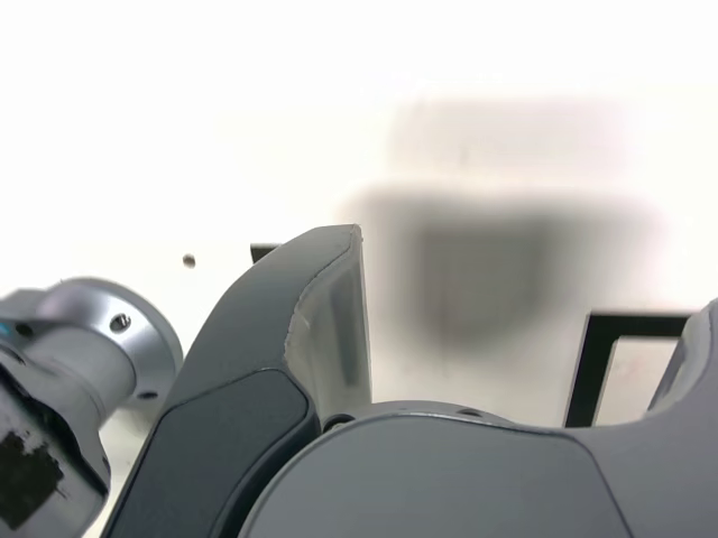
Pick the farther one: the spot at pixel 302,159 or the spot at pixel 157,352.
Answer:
The spot at pixel 157,352.
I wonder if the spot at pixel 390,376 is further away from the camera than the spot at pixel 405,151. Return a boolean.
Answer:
True
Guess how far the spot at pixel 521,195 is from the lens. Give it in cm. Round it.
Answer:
22 centimetres.
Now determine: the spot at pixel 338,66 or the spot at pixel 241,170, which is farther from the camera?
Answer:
The spot at pixel 241,170.
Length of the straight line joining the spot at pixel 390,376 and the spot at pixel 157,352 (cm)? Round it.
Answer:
15 centimetres.
